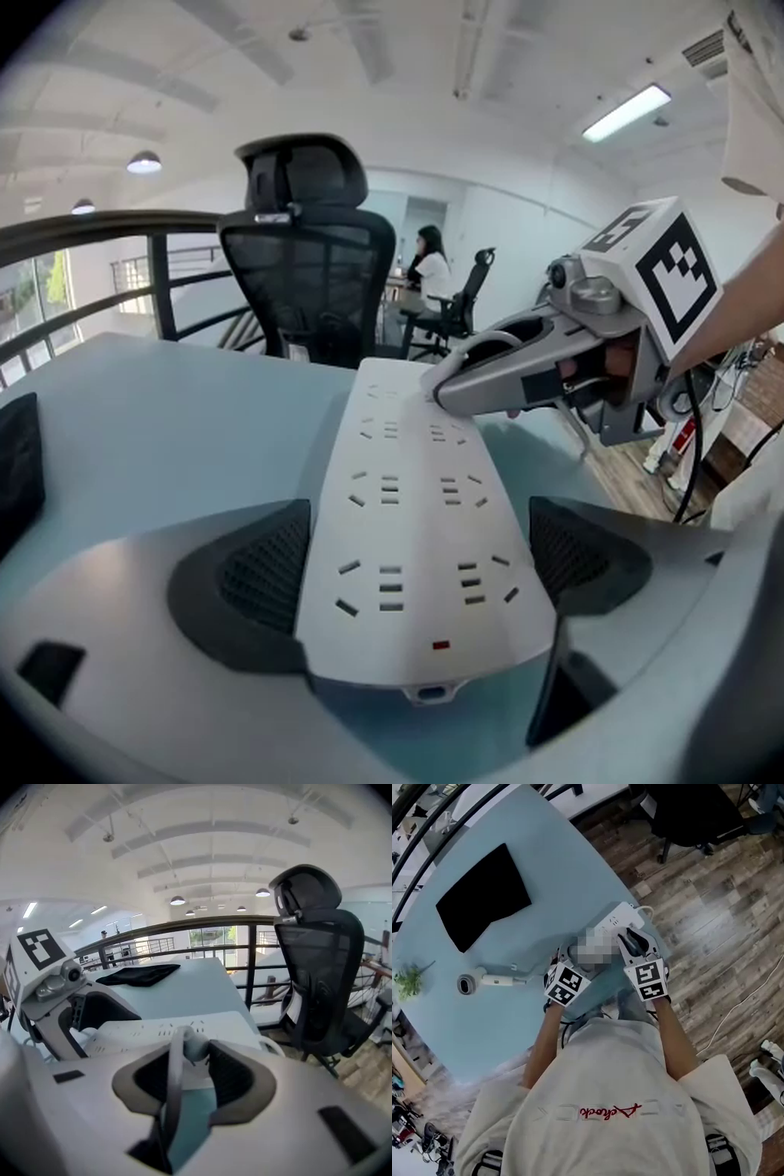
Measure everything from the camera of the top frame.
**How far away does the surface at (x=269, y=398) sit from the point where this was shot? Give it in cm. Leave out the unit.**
20.8

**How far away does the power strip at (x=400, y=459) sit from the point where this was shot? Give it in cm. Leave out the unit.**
11.3

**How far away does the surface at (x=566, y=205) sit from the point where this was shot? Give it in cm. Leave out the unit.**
213.4

